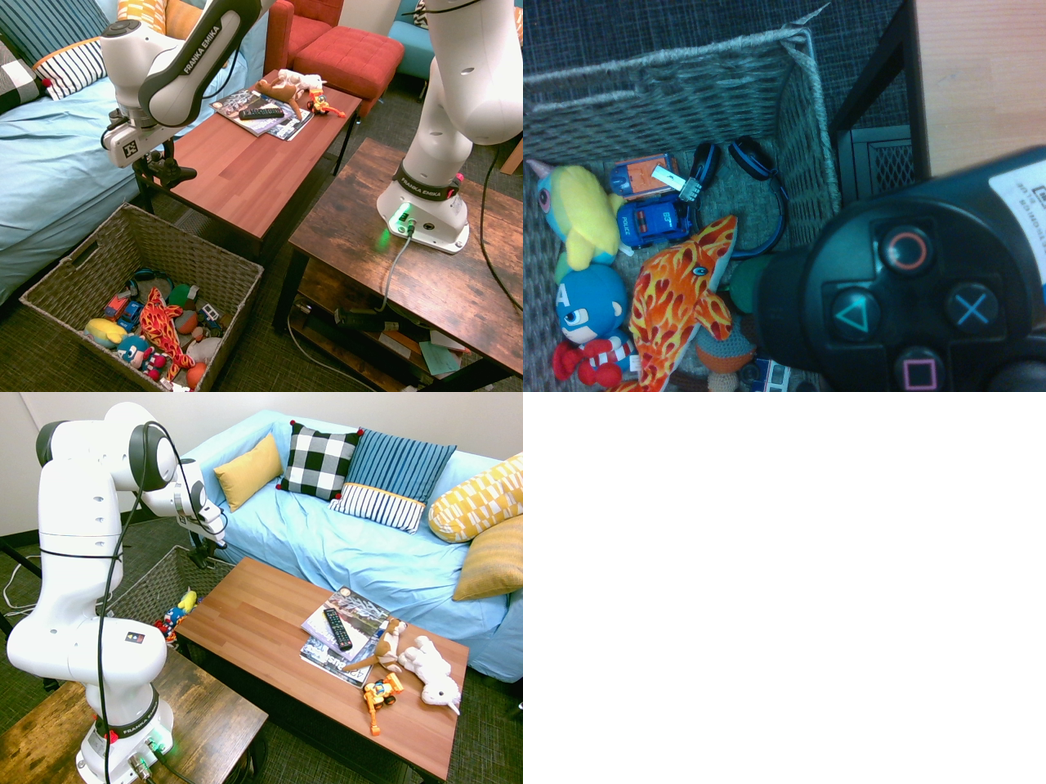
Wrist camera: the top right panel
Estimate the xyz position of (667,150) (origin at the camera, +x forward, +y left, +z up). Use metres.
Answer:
(0.584, 0.138, 0.055)

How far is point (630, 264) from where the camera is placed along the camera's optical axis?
1.921 ft

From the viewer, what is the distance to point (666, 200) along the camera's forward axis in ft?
1.849

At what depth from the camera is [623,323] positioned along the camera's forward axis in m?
0.563

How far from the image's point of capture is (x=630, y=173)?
22.38 inches

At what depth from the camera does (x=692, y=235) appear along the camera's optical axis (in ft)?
1.913

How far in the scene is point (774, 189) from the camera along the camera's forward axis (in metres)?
0.581

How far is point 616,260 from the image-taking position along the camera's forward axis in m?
0.585

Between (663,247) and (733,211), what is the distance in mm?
93

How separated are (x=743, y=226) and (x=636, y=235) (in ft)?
0.405

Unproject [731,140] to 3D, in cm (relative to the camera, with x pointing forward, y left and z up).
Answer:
(58.0, 6.2, 6.6)

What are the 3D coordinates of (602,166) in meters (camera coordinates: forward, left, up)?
(0.593, 0.216, 0.036)

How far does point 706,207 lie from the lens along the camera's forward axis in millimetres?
595

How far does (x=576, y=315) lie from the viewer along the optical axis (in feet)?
1.684
